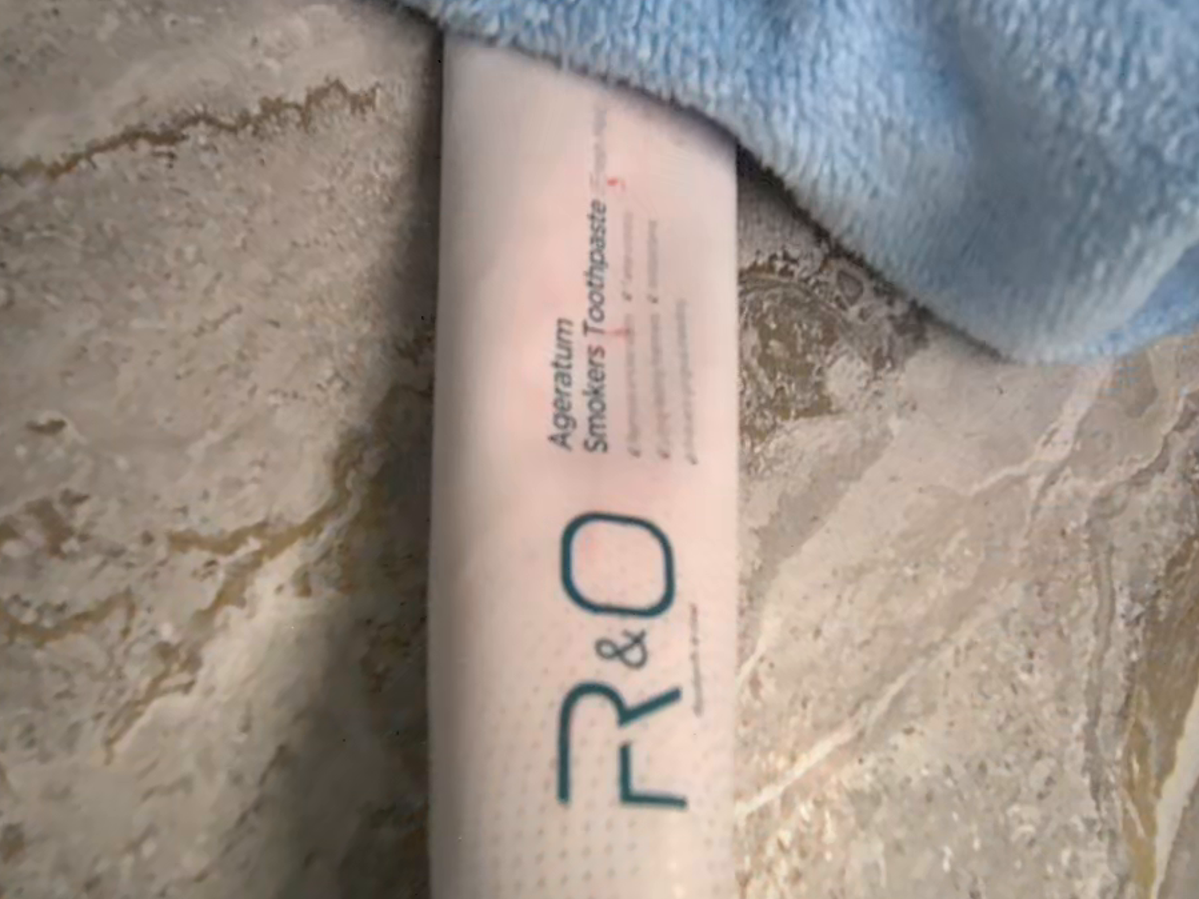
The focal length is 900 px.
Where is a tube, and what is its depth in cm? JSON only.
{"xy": [584, 466], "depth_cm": 9.9}
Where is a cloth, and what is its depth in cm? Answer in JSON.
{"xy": [1028, 27], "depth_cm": 11.2}
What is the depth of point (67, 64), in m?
0.120
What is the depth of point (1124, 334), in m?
0.148
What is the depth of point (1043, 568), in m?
0.153
